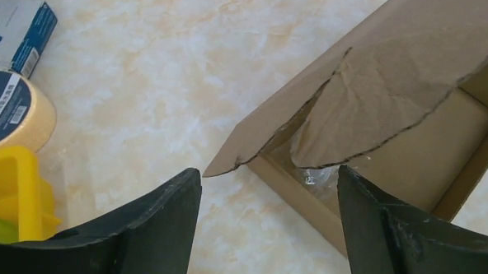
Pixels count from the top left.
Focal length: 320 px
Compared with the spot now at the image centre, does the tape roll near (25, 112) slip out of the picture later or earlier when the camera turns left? later
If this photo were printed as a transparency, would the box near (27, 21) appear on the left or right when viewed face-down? right
